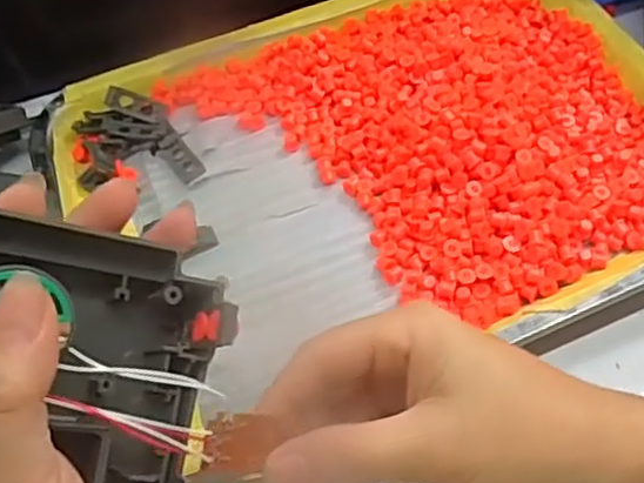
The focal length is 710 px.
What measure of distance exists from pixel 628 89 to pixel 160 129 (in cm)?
27.8

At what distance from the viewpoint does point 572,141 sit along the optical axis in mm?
382

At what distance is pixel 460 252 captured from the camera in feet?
1.152

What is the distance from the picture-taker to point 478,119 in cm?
38.1

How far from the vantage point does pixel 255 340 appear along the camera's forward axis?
0.356m

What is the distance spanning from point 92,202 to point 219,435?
0.082 metres

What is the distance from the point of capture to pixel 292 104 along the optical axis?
1.394ft

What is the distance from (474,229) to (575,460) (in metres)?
0.159

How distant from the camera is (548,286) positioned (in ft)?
1.116

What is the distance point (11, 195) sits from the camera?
0.216 m

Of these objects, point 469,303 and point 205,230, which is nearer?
point 469,303

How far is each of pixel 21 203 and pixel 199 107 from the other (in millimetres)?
230

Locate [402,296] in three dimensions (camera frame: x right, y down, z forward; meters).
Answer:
(0.041, 0.028, 0.356)

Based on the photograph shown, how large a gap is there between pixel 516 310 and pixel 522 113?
0.119 meters

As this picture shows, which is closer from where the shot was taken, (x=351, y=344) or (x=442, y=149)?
(x=351, y=344)

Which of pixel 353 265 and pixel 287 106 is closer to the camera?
pixel 353 265

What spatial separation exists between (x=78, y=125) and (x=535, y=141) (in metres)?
0.266

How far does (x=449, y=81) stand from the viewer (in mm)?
409

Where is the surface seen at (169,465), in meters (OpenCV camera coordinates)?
(-0.046, 0.068, 0.220)

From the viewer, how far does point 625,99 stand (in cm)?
40.5

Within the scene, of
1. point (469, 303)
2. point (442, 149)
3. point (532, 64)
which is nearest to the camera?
point (469, 303)

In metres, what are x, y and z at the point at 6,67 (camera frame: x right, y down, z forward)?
(-0.190, -0.105, 0.442)

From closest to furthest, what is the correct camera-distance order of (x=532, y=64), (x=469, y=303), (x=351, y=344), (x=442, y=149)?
(x=351, y=344) < (x=469, y=303) < (x=442, y=149) < (x=532, y=64)
